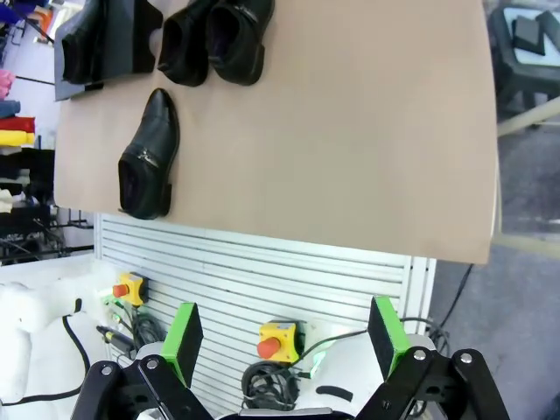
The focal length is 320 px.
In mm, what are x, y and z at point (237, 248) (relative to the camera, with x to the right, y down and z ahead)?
(-98, 73, 735)

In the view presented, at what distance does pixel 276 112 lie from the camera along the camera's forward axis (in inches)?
20.38

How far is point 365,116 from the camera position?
453mm

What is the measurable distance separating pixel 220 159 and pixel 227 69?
0.169m

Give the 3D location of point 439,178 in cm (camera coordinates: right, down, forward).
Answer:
(22.6, -5.3, 41.1)

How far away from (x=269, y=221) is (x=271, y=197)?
4.1 centimetres

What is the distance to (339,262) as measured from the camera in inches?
24.70

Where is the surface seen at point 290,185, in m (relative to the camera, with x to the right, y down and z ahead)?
(0.018, -0.051, 0.515)

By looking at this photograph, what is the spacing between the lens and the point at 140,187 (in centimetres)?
56.7

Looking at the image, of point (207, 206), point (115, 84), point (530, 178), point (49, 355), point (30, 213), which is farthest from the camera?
point (30, 213)

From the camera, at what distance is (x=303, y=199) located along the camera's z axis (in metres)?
0.507

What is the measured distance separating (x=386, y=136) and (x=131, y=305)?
0.868 metres

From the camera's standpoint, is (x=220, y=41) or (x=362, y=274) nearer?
(x=220, y=41)

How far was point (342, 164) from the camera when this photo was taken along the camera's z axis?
0.474m

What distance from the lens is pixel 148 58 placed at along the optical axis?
0.624 meters

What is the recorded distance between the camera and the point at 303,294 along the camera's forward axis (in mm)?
665

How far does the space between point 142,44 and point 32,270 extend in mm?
965

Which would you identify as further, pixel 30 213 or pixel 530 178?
pixel 30 213

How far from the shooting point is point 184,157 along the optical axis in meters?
0.614

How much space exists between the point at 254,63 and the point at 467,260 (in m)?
0.457

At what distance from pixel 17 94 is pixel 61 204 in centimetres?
418.4

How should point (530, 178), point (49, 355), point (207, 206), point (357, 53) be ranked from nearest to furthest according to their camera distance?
point (357, 53) → point (207, 206) → point (49, 355) → point (530, 178)

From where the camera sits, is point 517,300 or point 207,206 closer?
point 207,206
